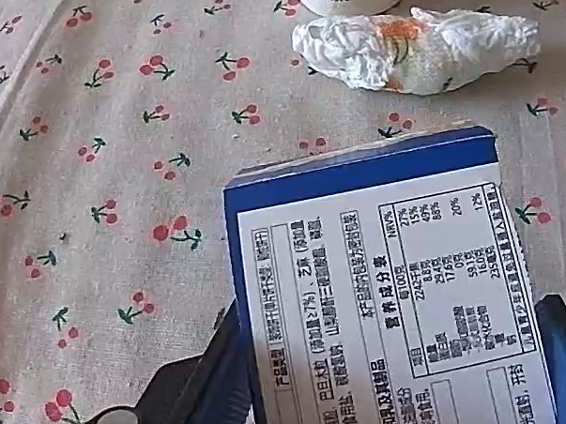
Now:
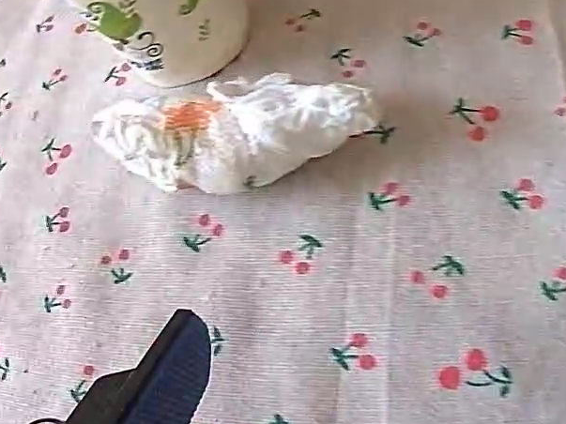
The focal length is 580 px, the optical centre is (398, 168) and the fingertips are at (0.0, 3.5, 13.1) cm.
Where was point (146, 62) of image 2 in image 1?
out of view
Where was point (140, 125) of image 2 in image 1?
[360, 31]
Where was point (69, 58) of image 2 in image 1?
out of view
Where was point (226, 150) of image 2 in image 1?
[435, 55]
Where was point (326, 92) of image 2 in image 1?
[514, 20]
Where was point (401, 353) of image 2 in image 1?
out of view
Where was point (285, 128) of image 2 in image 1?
[480, 45]
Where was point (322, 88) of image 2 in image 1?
[510, 19]
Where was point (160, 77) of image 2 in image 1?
[341, 8]
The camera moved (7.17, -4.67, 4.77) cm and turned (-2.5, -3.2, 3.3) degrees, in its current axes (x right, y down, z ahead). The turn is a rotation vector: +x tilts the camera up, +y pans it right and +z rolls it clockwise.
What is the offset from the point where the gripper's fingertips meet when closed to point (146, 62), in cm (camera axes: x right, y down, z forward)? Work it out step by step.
Match in image 1: out of view, so can't triangulate
Depth ≈ 19.0 cm
Right of the camera ≈ -8.9 cm
Down from the camera ≈ -3.8 cm
From the fingertips = (right, down, depth) - fingertips = (-8.9, -3.8, 19.0) - (0.0, 3.5, 13.1) = (-8.9, -7.3, 5.9) cm
Between the fingers? no
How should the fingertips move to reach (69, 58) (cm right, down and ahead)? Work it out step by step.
Match in image 1: out of view, so can't triangulate
Depth ≈ 22.5 cm
Right of the camera ≈ -14.6 cm
Down from the camera ≈ -4.9 cm
From the fingertips = (right, down, depth) - fingertips = (-14.6, -4.9, 22.5) - (0.0, 3.5, 13.1) = (-14.6, -8.4, 9.4) cm
Between the fingers? no
